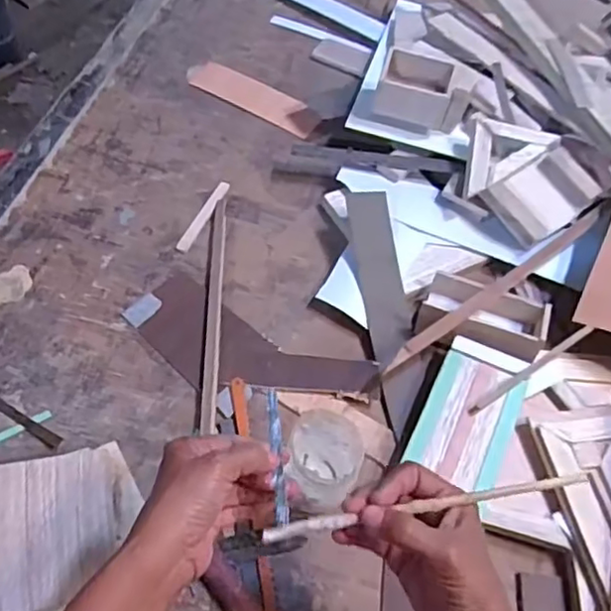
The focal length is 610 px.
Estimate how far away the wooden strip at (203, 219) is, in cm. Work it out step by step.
Opposite edges: (227, 182), (179, 251)
Real size ≈ 10.0 cm
Size in the image = √((227 − 179)² + (251 − 182)²) = 84 px
Distance from the camera = focal length × real size / size in the image = 610 × 10.0 / 84 = 72.6 cm
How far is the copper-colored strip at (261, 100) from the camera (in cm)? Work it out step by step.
Opposite edges: (190, 67), (315, 127)
Real size ≈ 19.3 cm
Size in the image = √((315 − 190)² + (127 − 67)²) = 139 px
Distance from the camera = focal length × real size / size in the image = 610 × 19.3 / 139 = 84.7 cm
